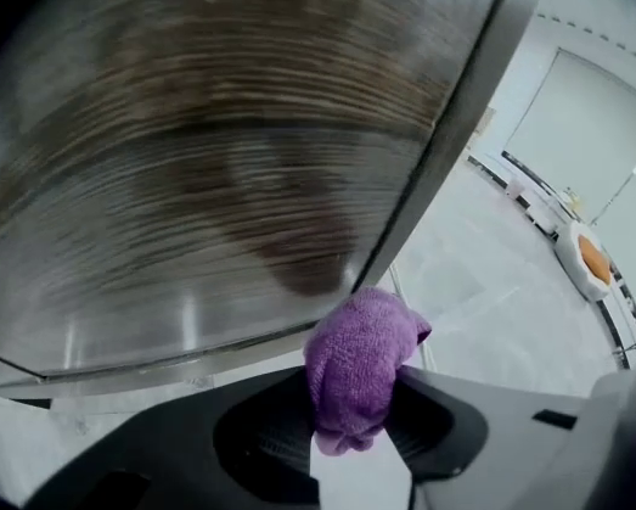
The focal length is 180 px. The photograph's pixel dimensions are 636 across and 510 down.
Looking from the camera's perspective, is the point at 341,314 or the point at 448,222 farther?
the point at 448,222

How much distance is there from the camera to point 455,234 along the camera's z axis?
70.4 cm

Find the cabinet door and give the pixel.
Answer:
(195,149)

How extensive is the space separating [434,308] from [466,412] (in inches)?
19.38

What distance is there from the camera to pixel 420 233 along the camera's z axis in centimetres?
65.6

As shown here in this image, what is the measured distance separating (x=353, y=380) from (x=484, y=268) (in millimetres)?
856

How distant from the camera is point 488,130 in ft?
6.398

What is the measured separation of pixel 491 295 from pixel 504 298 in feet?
0.265

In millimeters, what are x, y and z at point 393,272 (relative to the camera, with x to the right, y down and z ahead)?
(215, 47, 495)

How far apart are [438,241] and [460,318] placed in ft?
1.098

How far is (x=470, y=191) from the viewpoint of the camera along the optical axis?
47.48 inches

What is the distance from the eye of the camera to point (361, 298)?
0.083 metres

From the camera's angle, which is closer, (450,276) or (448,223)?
(450,276)

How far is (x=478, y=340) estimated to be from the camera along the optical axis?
370mm

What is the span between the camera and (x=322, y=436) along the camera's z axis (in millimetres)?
71

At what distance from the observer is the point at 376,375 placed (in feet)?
0.195

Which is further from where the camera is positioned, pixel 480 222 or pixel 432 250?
pixel 480 222

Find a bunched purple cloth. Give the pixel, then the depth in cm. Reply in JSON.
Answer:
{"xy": [360, 353], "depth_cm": 6.5}

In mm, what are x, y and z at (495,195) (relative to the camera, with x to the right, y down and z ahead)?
(1925, -731, 1461)
